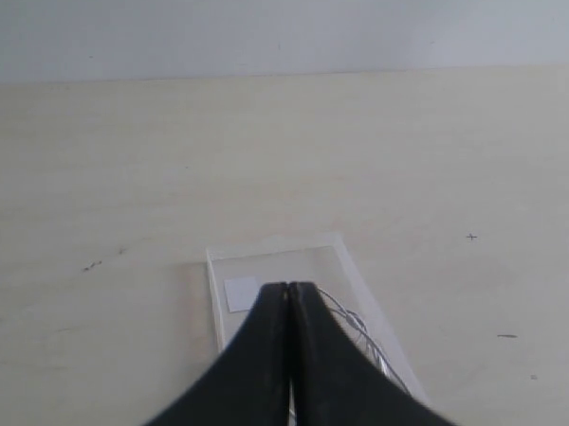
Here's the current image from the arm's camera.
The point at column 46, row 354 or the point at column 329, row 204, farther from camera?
The point at column 329, row 204.
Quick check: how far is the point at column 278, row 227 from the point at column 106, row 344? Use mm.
167 millimetres.
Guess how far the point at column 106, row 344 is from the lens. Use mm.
308 millimetres.
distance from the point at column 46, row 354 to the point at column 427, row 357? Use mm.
245 millimetres.
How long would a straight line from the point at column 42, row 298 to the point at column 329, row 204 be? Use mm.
249 millimetres.
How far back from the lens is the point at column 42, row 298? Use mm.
332 millimetres.
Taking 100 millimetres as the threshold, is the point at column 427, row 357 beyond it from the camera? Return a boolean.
True
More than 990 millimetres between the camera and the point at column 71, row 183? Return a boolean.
False
